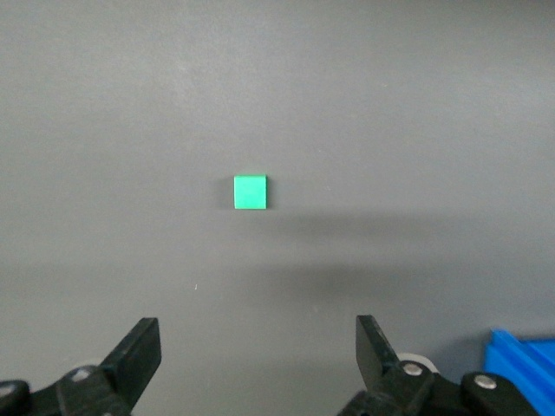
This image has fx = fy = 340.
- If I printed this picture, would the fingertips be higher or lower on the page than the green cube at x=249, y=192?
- lower
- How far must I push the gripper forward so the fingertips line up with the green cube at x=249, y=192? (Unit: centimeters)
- 22.1 centimeters
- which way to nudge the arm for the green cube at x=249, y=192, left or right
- left
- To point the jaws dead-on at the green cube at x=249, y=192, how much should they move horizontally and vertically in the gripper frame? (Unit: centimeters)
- left 2.5 centimeters, then up 6.4 centimeters
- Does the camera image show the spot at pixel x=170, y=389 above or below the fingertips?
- below
